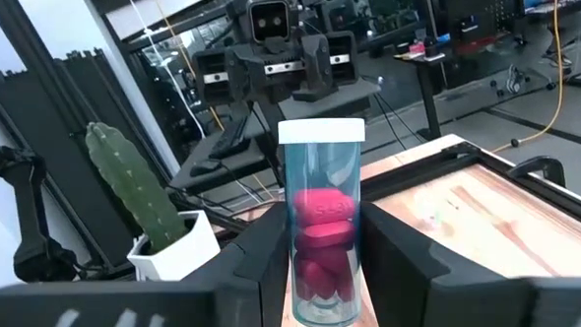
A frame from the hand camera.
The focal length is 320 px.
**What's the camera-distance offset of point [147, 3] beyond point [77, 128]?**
8.8 feet

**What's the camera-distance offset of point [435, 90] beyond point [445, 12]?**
4.8 feet

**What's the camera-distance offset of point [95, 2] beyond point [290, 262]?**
10.3 feet

